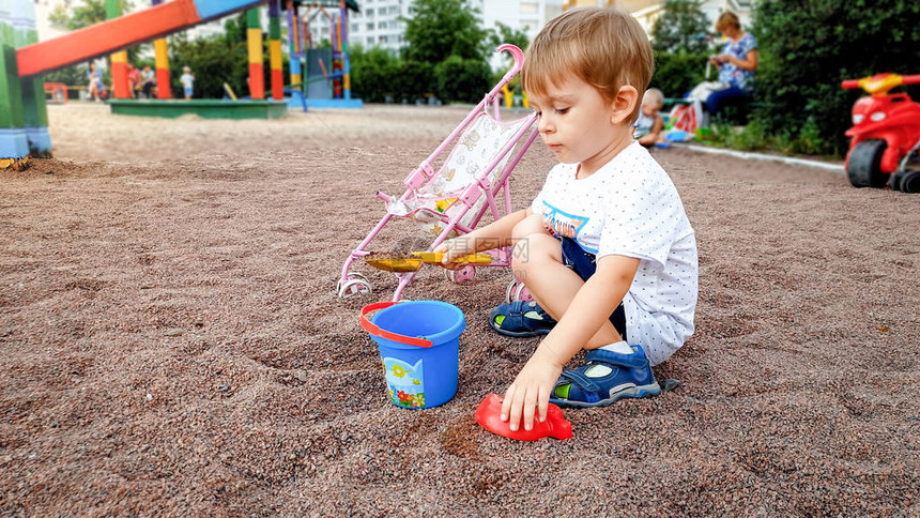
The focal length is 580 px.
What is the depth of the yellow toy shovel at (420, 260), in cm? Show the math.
Opposite edges: (365, 262), (491, 262)
True span ~ 39.3 cm
Span in pixels = 491 - 365 = 126 px
Depth = focal length * true span / span in pixels = 580 * 39.3 / 126 = 180.9 cm
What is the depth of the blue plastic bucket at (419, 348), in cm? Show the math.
Opposite edges: (414, 300), (414, 409)
True span ~ 28.0 cm
Span in pixels = 409 - 300 = 109 px
Depth = focal length * true span / span in pixels = 580 * 28.0 / 109 = 149.0 cm
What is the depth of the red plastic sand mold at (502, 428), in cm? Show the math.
Opposite edges: (475, 412), (572, 428)
True span ~ 23.4 cm
Span in pixels = sqrt((572 - 475)**2 + (428 - 412)**2) = 98 px
Depth = focal length * true span / span in pixels = 580 * 23.4 / 98 = 138.5 cm
